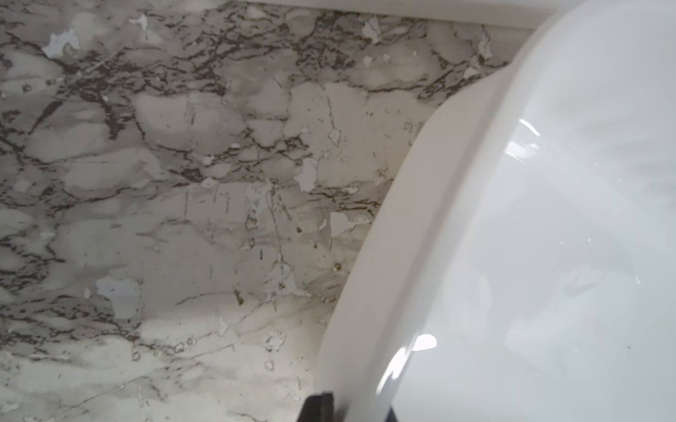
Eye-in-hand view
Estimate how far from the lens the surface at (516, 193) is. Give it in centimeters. Depth: 15.2 centimeters.
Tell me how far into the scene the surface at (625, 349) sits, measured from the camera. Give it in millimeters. That's 174 millimeters.
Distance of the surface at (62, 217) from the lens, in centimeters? 14.5 centimeters or so.
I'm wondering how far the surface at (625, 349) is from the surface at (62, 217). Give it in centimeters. Roughly 23.7 centimeters in a straight line.
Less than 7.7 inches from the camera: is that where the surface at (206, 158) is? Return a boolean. true
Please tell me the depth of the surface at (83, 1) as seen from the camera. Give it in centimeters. 14.5 centimeters from the camera.
